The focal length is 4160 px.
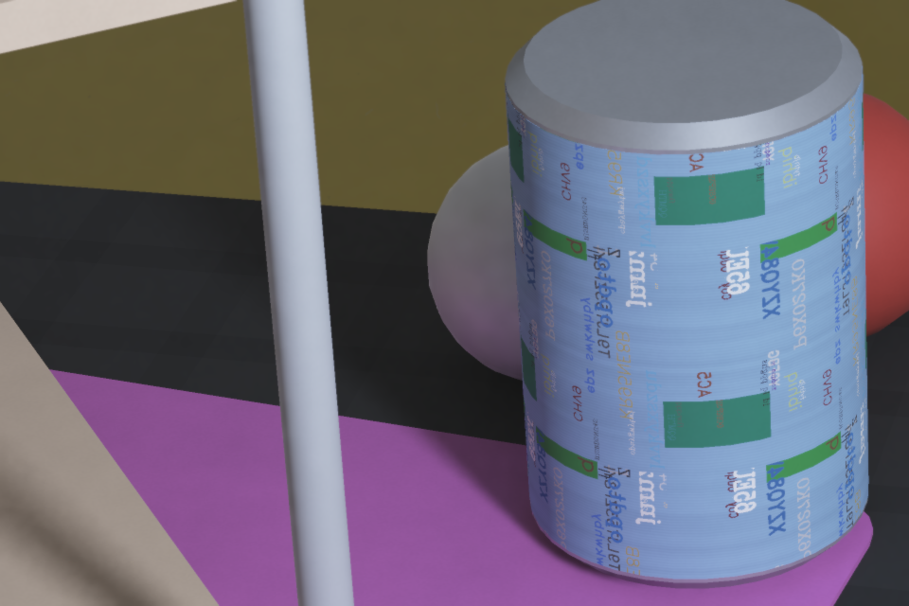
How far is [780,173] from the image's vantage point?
83.7cm

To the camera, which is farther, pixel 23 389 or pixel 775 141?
pixel 23 389

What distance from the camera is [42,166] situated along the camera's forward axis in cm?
254.8

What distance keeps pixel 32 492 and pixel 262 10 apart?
21.6 centimetres

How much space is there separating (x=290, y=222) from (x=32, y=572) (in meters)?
0.166

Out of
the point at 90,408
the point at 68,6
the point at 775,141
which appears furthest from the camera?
the point at 90,408

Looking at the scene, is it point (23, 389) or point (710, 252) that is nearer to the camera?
point (710, 252)

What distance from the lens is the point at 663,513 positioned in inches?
34.31

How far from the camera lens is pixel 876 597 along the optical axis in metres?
0.879

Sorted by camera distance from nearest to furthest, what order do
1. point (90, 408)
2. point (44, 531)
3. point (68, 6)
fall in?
1. point (68, 6)
2. point (44, 531)
3. point (90, 408)

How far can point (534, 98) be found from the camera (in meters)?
0.849

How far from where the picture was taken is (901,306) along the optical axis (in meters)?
0.959

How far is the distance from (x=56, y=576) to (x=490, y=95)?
5.662ft

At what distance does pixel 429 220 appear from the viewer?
104.5cm

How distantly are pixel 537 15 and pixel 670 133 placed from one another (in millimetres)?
1874

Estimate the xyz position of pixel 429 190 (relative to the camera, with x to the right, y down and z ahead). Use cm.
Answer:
(-1.5, -6.7, 248.7)

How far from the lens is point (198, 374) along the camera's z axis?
982 millimetres

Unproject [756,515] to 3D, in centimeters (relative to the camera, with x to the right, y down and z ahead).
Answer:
(6.3, 4.5, 87.2)

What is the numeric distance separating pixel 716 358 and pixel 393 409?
0.424ft

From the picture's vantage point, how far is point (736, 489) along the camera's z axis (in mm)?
868

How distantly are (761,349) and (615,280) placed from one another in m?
0.034

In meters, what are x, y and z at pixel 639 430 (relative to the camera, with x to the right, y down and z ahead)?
(0.038, 0.026, 0.863)

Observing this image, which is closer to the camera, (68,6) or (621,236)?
(68,6)
